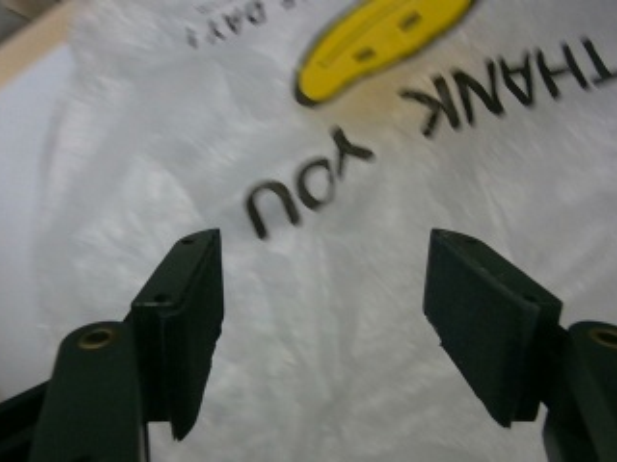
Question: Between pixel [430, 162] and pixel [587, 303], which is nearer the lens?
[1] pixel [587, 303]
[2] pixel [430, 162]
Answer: [1]

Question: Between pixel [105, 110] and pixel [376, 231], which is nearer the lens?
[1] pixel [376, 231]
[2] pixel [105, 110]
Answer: [1]

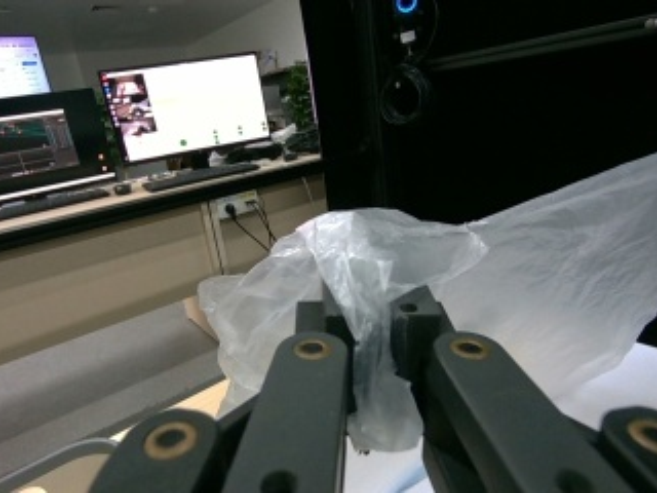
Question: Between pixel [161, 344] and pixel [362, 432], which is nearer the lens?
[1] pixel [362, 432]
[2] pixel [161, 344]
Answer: [1]

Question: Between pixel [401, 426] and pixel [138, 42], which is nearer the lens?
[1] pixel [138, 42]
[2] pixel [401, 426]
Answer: [2]

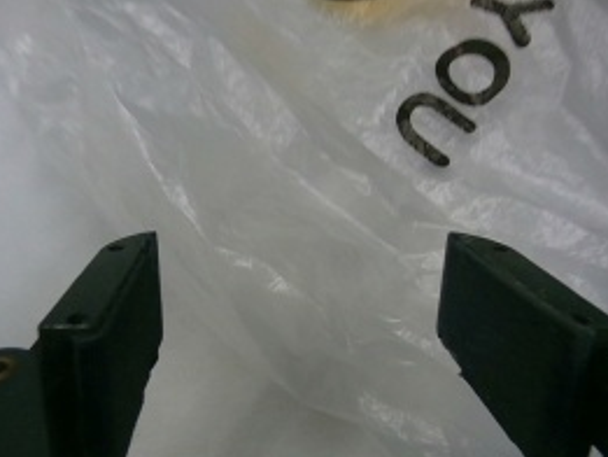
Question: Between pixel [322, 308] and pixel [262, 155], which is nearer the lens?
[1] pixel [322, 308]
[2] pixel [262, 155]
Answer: [1]

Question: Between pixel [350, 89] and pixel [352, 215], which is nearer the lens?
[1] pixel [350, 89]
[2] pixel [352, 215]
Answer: [2]

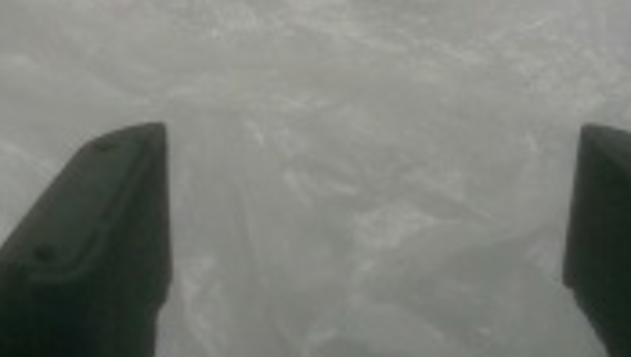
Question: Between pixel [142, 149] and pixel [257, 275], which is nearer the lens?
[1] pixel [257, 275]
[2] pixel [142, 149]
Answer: [2]

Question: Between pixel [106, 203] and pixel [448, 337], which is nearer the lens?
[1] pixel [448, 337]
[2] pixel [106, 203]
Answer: [2]

